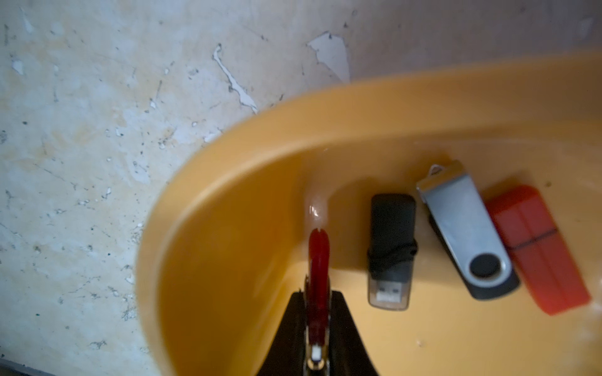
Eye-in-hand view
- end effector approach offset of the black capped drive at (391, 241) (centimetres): 0.8
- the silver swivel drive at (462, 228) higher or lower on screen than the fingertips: higher
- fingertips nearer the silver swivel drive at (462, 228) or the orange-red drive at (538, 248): silver swivel drive
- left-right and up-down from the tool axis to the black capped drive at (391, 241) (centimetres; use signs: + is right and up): +3.5, +2.8
